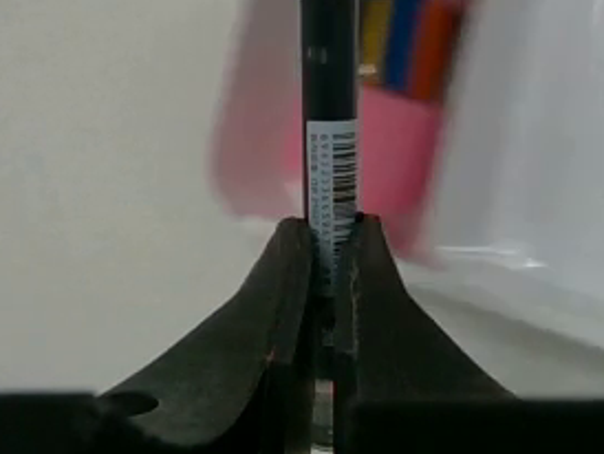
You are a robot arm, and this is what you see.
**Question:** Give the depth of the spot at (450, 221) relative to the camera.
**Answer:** 0.229 m.

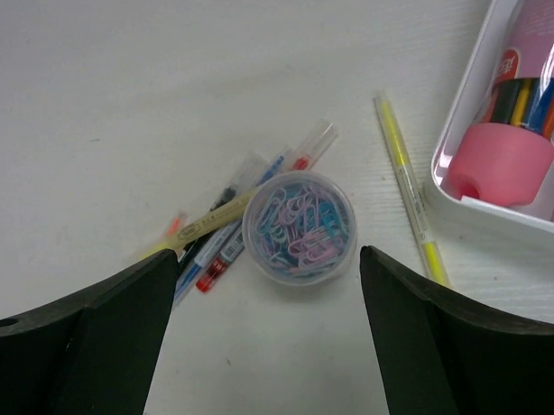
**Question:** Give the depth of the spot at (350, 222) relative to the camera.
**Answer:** 0.180 m.

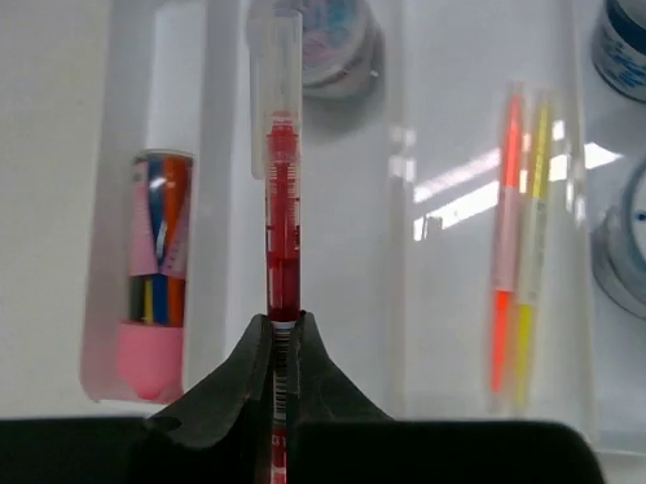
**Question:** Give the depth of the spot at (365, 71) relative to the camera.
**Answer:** 0.256 m.

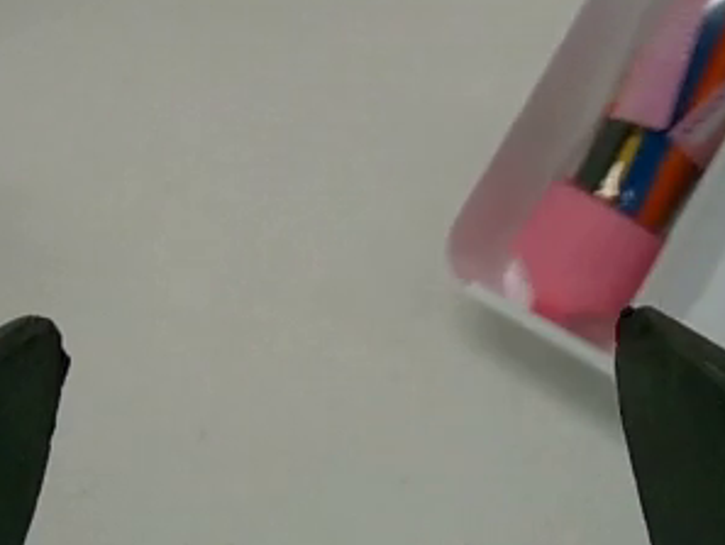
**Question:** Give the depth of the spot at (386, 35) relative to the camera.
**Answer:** 0.417 m.

